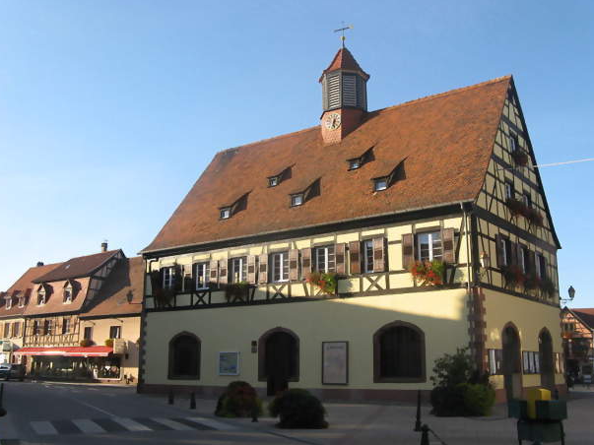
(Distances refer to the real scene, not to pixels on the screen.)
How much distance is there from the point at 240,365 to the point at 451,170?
37.6ft

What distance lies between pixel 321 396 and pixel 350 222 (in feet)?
21.0

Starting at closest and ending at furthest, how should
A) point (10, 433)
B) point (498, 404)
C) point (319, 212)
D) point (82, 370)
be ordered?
point (10, 433)
point (498, 404)
point (319, 212)
point (82, 370)

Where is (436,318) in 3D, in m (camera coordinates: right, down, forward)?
(4.61, 3.16, 22.14)

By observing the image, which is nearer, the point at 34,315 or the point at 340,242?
the point at 340,242

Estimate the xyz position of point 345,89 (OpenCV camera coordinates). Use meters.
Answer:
(2.23, -6.16, 30.96)

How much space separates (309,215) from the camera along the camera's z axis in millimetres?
26329

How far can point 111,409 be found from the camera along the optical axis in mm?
20360

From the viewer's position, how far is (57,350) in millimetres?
45078

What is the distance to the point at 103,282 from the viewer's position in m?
48.6

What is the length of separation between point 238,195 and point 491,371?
14068mm

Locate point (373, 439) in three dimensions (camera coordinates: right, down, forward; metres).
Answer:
(1.58, 4.46, 13.81)

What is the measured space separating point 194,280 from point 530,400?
72.6ft

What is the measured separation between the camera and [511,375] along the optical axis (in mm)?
23826

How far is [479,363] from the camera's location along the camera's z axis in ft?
69.2

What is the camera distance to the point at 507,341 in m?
24.0

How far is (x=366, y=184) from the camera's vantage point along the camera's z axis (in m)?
25.9

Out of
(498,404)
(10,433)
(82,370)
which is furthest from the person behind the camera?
(82,370)

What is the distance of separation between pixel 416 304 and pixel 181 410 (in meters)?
8.38

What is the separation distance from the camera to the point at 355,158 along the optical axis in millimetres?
27406

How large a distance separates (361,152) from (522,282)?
8324 mm

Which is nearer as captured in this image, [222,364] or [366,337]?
[366,337]

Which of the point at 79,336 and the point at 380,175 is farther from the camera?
the point at 79,336
